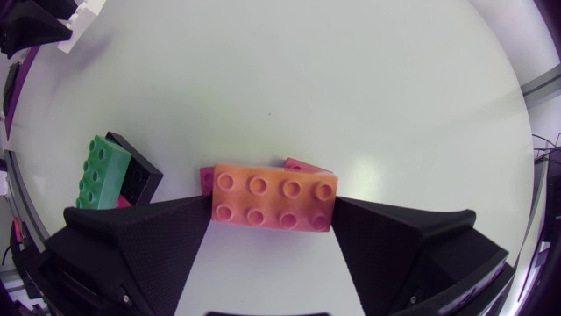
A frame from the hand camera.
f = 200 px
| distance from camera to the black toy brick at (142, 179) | 4.7 in |
